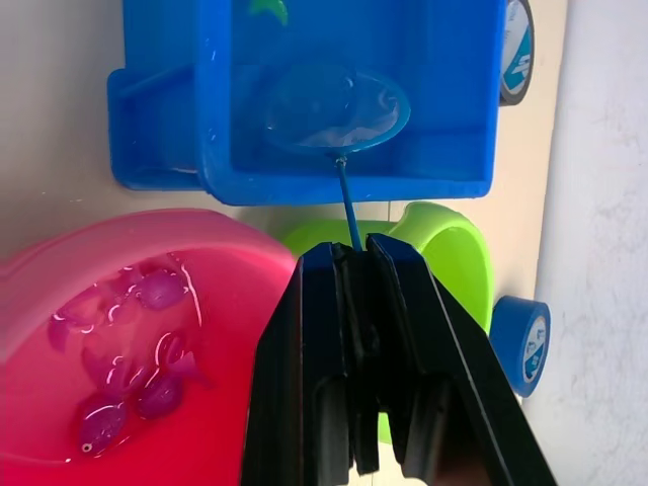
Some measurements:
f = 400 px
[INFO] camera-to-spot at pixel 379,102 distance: 7.1 in
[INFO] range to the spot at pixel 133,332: 6.2 in
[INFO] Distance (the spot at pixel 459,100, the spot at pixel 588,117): 16.6 in
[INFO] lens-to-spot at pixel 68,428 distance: 5.7 in
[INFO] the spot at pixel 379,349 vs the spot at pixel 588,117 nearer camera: The spot at pixel 379,349
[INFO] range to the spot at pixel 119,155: 5.8 in
